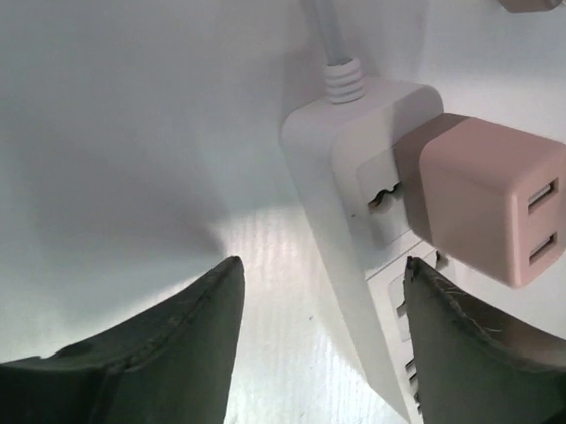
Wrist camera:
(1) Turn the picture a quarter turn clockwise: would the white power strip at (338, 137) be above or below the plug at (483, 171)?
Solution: above
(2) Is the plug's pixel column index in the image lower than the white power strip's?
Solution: no
